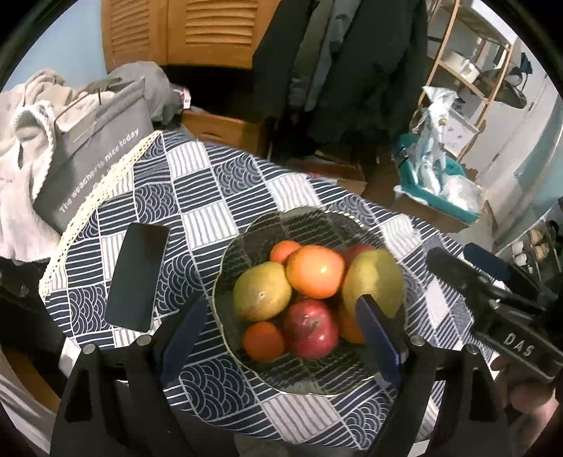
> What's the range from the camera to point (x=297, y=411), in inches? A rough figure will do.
8
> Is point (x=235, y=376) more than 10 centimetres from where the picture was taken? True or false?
true
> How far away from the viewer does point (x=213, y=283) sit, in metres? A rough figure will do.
0.27
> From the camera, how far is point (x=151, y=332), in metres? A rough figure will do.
0.21
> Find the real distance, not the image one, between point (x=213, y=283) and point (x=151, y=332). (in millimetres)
107
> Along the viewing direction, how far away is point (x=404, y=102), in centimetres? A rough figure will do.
44
